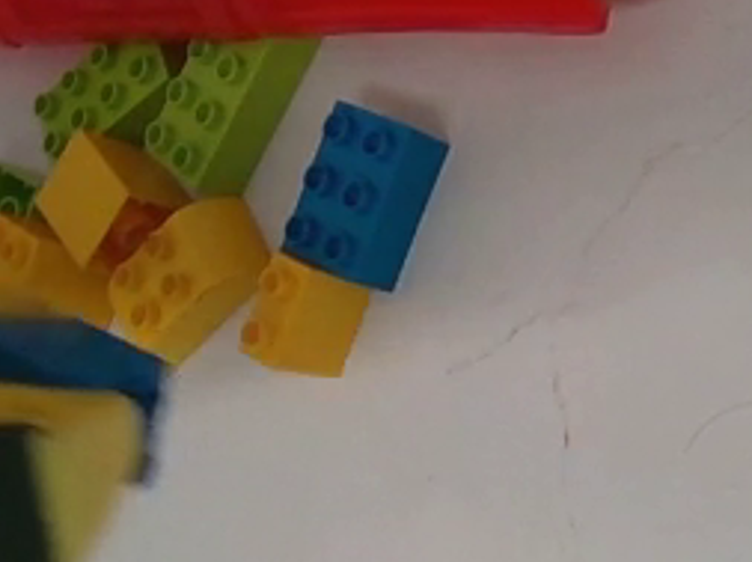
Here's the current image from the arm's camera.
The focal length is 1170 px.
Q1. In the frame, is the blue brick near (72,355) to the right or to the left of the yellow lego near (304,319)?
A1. left

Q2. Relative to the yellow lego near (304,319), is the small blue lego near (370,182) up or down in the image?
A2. up

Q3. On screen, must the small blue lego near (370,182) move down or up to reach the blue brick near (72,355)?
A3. down

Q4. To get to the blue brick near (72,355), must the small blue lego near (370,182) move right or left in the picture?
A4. left

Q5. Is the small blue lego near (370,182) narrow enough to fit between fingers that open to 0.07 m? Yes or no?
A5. Yes.

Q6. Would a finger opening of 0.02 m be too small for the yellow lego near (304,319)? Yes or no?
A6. Yes.

